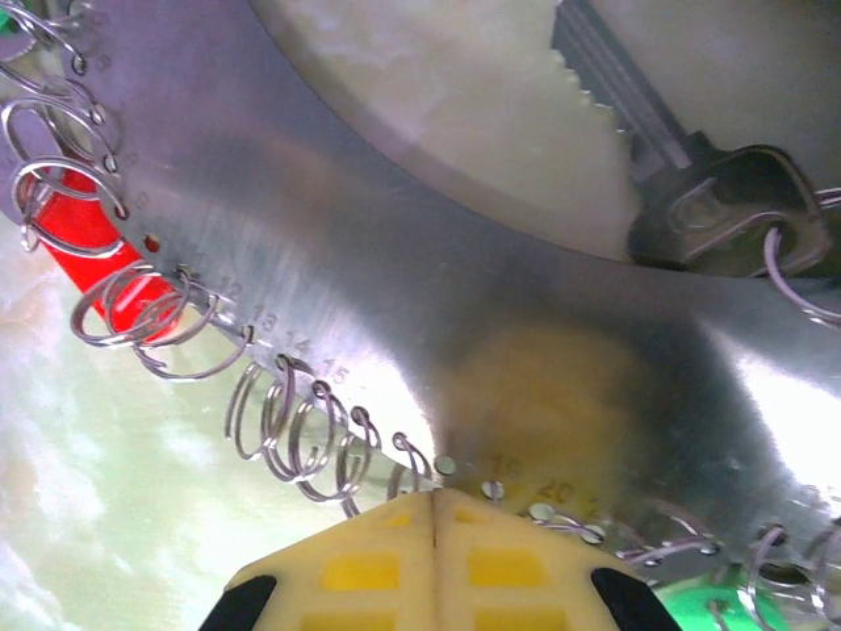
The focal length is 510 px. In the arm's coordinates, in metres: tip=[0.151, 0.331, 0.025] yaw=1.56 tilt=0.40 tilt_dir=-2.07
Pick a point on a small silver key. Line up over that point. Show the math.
Small silver key: at (657, 146)
Spot straight below the gripper: (447, 493)
Offset right in the image: about 0.033 m
Offset up in the image: about 0.063 m
Image right, in the arm's axes = (cos(yaw), sin(yaw)) = (cos(1.56), sin(1.56)) = (0.011, 1.000)
Image up, in the arm's axes = (-sin(yaw), cos(yaw)) = (-1.000, 0.011)
Move = offset right * image right + offset up * image up = 0.033 * (0.011, 1.000) + 0.063 * (-1.000, 0.011) = (-0.063, 0.034) m
Target = tip + move = (0.151, 0.331) + (-0.063, 0.034) = (0.088, 0.365) m
Distance to move = sqrt((-0.063)^2 + 0.034^2) = 0.072 m
Already lined up (within 0.02 m)? 0.072 >= 0.02, so no
